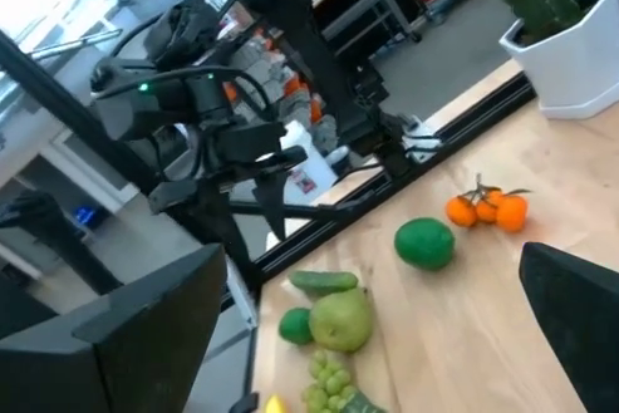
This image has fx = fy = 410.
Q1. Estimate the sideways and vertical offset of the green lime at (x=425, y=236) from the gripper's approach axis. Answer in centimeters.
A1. The gripper should go 10.6 centimeters to the right and 18.3 centimeters down.

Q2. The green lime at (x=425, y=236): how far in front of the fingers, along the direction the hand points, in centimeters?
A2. Approximately 36.9 centimeters.

